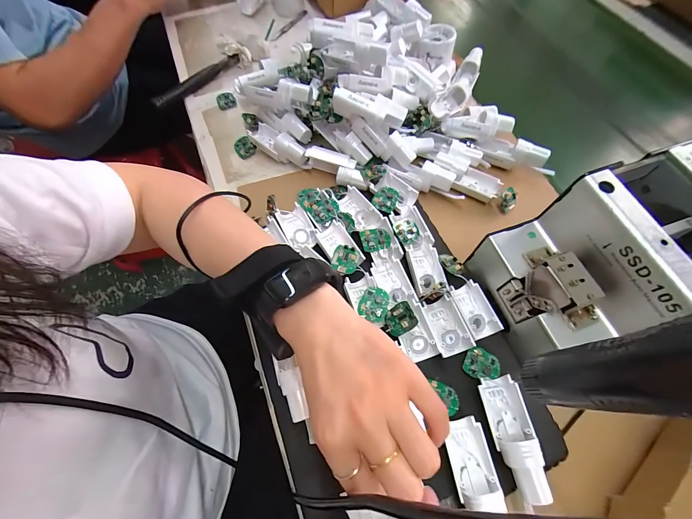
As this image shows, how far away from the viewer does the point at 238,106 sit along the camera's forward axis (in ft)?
1.600

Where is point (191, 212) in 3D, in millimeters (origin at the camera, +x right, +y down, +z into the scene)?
(-128, -39, 247)

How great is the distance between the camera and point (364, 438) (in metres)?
0.156

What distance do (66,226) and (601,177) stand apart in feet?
1.338

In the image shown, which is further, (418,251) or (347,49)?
(347,49)

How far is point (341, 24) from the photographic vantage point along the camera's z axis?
0.406m

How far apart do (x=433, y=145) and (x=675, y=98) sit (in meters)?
0.652

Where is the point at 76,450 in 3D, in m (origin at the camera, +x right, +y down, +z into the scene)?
(-0.174, 0.123, 0.192)

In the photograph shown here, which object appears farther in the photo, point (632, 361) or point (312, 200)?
point (312, 200)

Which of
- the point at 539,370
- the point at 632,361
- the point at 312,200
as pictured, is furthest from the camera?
the point at 312,200

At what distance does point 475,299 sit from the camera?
1.065 ft

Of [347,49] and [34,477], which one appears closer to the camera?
[34,477]

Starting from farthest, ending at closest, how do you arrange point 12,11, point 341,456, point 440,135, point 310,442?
point 12,11
point 440,135
point 310,442
point 341,456

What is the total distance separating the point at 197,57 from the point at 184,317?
480 millimetres

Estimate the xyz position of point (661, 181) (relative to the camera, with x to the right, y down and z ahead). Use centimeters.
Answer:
(28.1, -6.9, 26.6)

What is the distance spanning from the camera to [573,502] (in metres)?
0.266

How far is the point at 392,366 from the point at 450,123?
1.158ft

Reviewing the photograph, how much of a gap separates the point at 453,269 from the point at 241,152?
0.342 meters

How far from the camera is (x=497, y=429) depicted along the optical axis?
0.268 metres

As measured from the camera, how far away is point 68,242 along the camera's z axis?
8.65 inches

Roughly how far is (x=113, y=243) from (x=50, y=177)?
0.192 ft

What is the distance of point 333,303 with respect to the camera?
0.213 meters

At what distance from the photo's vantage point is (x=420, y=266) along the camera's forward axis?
1.136 feet
